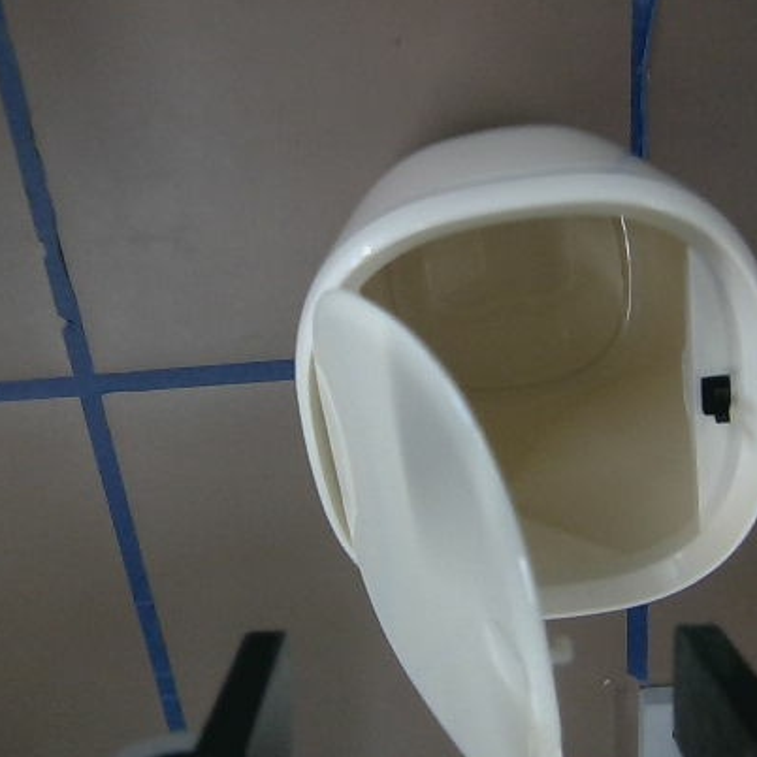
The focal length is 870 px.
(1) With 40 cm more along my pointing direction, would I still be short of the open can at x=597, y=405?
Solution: No
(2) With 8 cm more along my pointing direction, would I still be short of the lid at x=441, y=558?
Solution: No
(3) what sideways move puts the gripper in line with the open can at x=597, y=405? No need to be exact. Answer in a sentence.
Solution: Measured left/right from the fingertips, the open can at x=597, y=405 sits 6 cm to the right.
